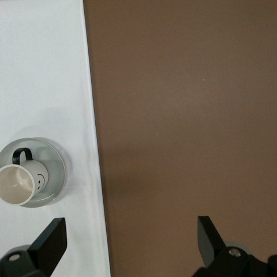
distance from camera to the mug at x=16, y=185?
A. 83.2 cm B. 58.7 cm
B
distance from camera to the spot at pixel x=69, y=146?
A. 612.8 cm B. 58.5 cm C. 280.1 cm D. 128.1 cm
B
distance from camera to the spot at pixel x=229, y=145?
A. 56.1 cm B. 30.1 cm C. 104.4 cm D. 194.2 cm
A
distance from camera to the spot at pixel x=153, y=82?
A. 55.8 cm B. 108.4 cm C. 210.7 cm D. 28.7 cm
A
